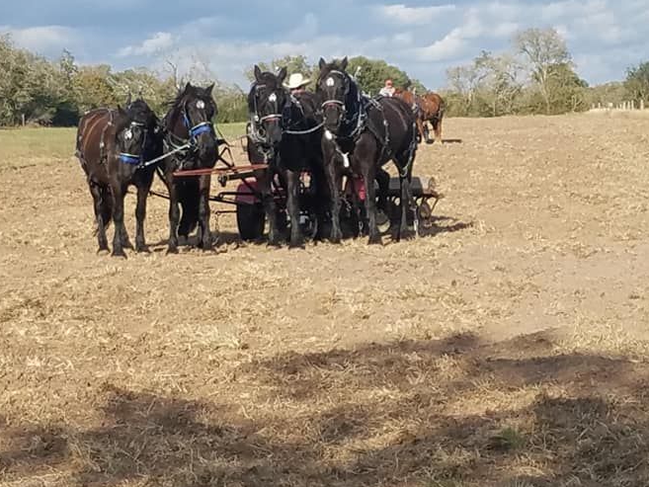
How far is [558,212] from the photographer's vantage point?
15.9m

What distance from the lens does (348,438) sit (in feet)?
19.4

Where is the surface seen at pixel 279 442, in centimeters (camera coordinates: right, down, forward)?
(-27, 118, 591)

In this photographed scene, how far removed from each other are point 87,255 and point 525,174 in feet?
37.2

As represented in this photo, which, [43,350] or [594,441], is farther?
[43,350]

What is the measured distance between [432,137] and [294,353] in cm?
2748

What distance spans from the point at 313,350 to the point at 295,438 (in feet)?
6.68

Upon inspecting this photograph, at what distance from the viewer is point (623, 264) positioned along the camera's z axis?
11.2 m

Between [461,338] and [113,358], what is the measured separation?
2.81m

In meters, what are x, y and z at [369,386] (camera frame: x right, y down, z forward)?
(0.31, 0.99, 6.89)

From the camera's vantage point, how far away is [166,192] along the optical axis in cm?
2220

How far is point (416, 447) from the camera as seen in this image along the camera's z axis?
563cm

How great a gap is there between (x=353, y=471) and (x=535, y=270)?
608cm

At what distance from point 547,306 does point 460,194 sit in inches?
389

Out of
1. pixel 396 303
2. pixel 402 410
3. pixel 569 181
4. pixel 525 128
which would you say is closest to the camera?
pixel 402 410

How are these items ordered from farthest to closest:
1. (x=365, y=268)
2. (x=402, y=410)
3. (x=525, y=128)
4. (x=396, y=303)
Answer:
(x=525, y=128) → (x=365, y=268) → (x=396, y=303) → (x=402, y=410)

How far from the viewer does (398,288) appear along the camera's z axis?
1004cm

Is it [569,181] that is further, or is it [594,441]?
[569,181]

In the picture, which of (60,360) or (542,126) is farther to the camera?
(542,126)

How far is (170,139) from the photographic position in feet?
41.5

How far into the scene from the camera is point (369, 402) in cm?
654

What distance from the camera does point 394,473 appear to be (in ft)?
17.3

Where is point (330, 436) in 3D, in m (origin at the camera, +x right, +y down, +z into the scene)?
(0.04, 1.15, 5.95)
